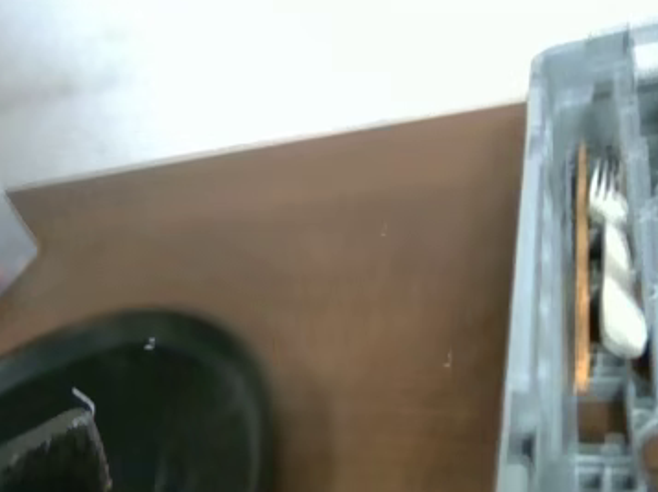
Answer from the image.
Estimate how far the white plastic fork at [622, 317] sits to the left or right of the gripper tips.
125mm to the right
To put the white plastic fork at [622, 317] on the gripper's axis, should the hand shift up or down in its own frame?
down
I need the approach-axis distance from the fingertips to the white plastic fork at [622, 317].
199mm
